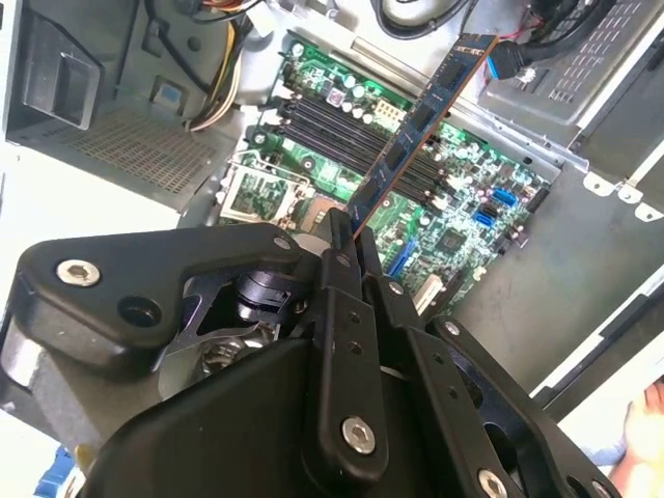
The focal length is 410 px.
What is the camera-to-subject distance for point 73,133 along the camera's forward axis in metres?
0.217

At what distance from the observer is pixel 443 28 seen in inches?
11.94

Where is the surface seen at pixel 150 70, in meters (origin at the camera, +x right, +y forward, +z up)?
(-0.138, 0.312, 0.137)

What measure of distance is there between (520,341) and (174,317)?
30.8 cm

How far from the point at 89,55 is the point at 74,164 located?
0.169ft

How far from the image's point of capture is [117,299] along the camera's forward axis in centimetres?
6.8

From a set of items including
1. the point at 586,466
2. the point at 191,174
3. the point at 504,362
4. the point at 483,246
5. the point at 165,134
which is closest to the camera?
the point at 586,466

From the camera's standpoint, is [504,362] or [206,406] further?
[504,362]

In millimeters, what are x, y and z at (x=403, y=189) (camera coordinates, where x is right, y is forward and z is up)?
(60, 344, 49)

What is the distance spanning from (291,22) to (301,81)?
41 millimetres

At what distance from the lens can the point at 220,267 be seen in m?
0.091

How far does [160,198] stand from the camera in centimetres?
20.7

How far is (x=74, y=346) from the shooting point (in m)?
0.064

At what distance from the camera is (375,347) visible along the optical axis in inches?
3.38

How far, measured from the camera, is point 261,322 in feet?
0.358

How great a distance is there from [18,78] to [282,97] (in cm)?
16.4

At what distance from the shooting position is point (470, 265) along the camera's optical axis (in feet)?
1.263

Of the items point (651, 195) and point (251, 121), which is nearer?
point (651, 195)

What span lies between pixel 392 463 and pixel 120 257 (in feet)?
0.200

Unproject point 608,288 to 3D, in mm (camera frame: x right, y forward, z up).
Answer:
(181, 265, -26)

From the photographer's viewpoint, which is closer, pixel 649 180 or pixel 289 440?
pixel 289 440

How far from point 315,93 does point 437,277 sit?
0.198 m

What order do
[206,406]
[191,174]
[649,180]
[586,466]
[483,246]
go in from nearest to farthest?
[206,406], [586,466], [649,180], [191,174], [483,246]
